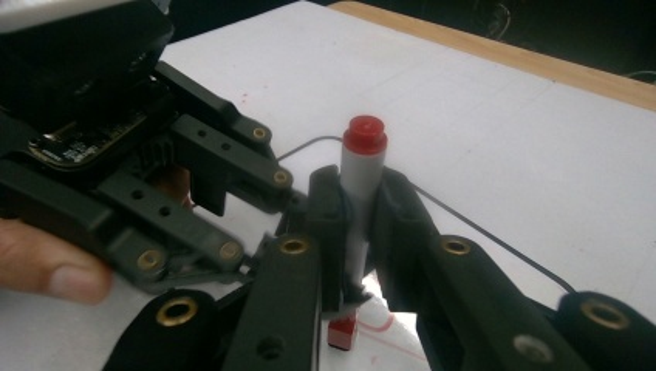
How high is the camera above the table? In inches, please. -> approximately 7 inches
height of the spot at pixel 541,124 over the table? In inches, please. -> approximately 0 inches
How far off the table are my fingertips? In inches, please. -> approximately 3 inches
